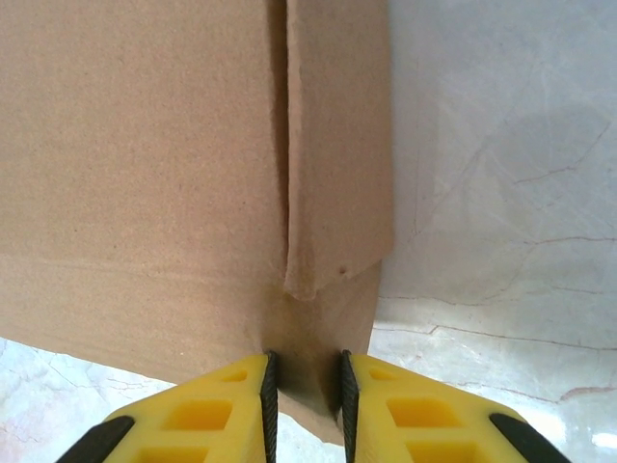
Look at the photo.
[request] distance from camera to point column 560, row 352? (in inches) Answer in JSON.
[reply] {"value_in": 3.8}
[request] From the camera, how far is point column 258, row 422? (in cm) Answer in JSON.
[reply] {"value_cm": 6.4}
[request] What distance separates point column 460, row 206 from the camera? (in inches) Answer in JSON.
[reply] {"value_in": 4.0}
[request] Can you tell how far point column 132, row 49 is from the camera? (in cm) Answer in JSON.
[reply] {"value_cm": 8.4}
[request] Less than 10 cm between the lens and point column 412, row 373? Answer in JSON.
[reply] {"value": true}
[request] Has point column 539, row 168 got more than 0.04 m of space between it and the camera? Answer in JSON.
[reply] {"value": true}
